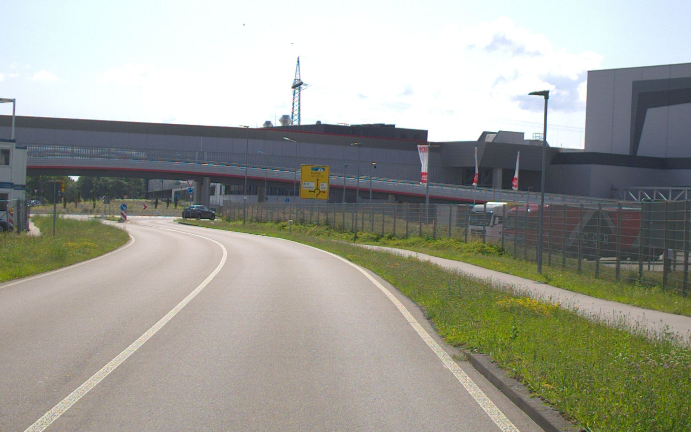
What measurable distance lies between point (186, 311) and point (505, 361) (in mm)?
8333

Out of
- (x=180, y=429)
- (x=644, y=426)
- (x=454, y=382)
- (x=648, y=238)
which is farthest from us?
(x=648, y=238)

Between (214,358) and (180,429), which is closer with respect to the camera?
(180,429)

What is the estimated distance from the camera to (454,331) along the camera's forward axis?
18.9 metres

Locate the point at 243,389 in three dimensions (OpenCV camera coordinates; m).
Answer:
(-0.86, 1.45, 12.79)

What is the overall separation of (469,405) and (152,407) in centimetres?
250

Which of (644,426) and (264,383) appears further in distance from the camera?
(264,383)

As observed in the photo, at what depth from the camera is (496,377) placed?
1389cm

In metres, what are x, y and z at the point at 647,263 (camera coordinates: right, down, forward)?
(7.20, 1.14, 36.24)

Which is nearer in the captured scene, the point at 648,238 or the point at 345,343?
the point at 345,343

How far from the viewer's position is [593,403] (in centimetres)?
1032

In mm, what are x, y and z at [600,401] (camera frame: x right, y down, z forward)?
(1729, 1254, 10297)

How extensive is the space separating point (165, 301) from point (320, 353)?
821 cm

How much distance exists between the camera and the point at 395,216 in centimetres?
7779

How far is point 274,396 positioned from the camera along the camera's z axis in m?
12.4

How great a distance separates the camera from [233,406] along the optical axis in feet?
38.2

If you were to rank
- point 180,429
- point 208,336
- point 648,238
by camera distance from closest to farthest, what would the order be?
point 180,429 < point 208,336 < point 648,238

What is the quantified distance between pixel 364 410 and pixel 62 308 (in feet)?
37.2

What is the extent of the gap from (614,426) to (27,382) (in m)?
5.61

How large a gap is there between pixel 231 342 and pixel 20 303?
6.89 m

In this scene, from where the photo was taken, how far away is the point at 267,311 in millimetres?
22144

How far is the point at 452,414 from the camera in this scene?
37.5 feet

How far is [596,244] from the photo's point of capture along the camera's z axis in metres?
42.6
